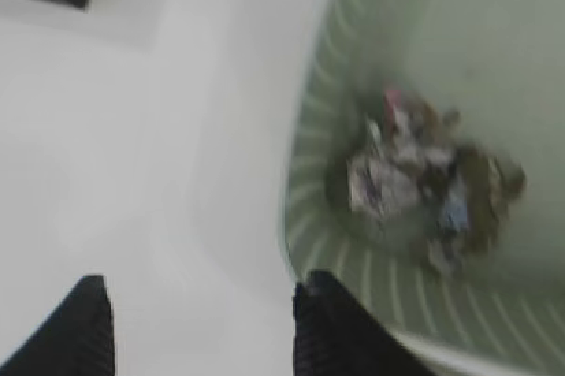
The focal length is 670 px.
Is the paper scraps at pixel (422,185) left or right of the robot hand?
Right
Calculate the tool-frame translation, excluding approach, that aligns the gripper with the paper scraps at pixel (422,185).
Right by 8.9 cm, then down by 4.7 cm
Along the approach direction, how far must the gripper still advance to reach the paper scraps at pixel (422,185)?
Approximately 13.2 cm
